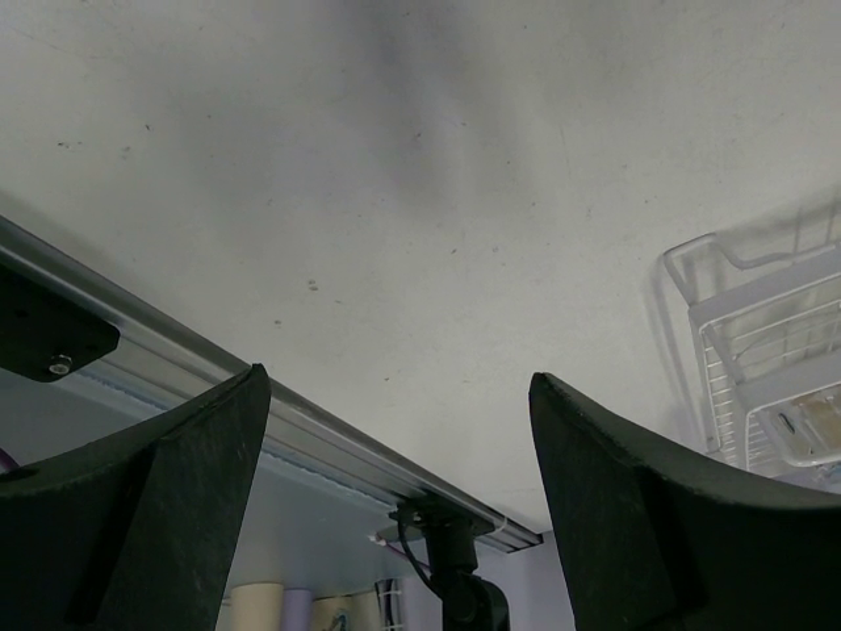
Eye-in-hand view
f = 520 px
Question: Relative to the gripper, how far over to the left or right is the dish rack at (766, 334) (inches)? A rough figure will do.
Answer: About 11 in right.

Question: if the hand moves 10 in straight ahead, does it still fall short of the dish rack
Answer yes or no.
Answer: no

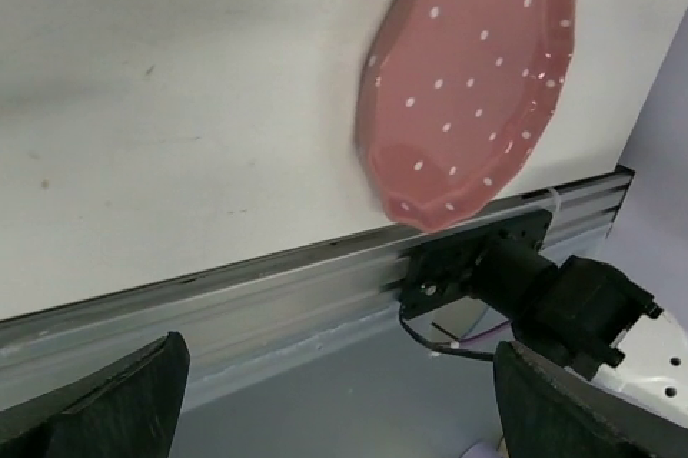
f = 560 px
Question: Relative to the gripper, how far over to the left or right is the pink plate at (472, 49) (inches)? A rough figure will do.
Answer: About 3 in right.

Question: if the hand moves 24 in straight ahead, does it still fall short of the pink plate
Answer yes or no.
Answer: no

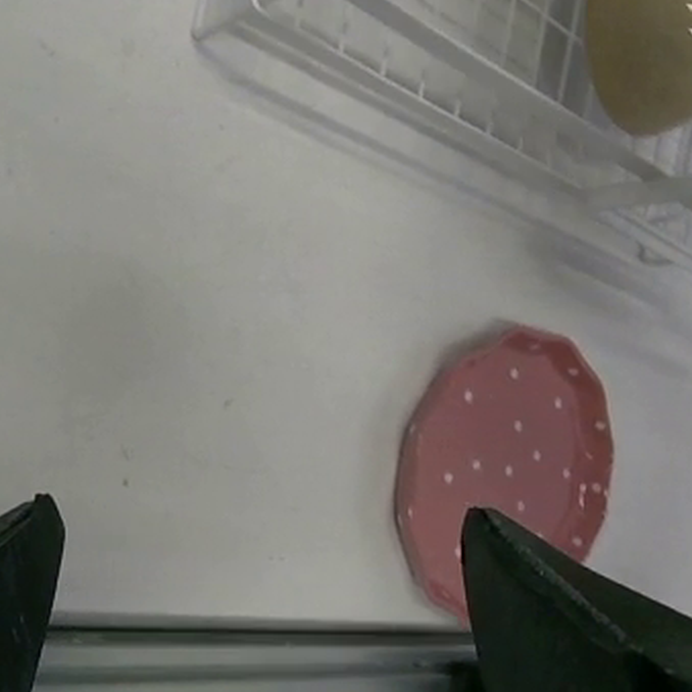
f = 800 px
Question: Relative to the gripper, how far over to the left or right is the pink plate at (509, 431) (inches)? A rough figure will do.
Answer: About 6 in right.

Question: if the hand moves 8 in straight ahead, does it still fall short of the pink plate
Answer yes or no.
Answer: yes

